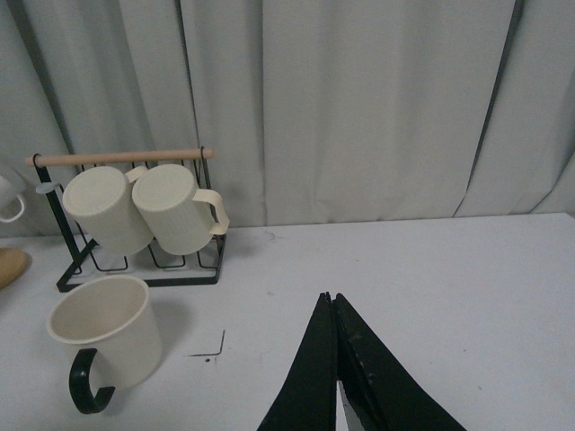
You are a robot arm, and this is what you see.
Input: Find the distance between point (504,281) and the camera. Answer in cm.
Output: I'd say 49cm.
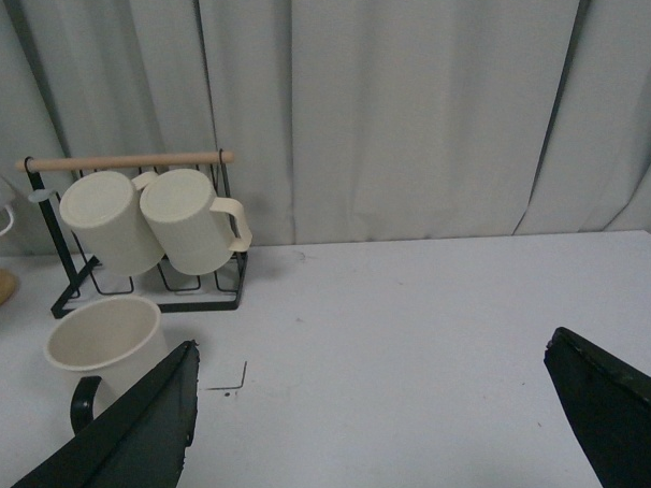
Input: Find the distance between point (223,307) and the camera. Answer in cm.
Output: I'd say 52cm.
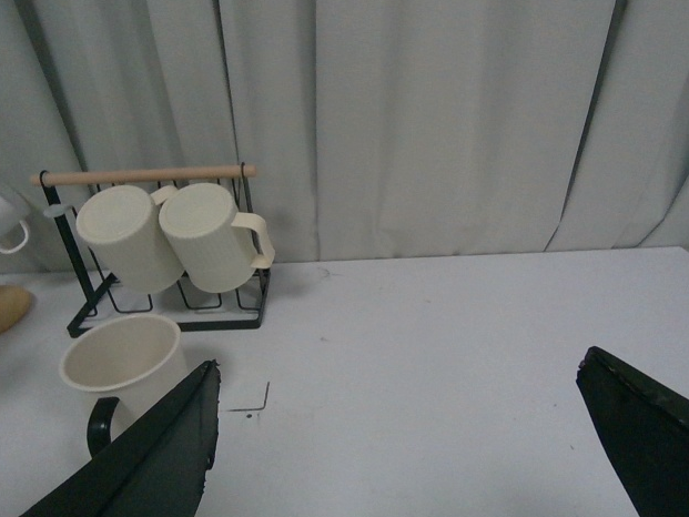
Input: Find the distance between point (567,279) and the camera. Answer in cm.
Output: I'd say 60cm.
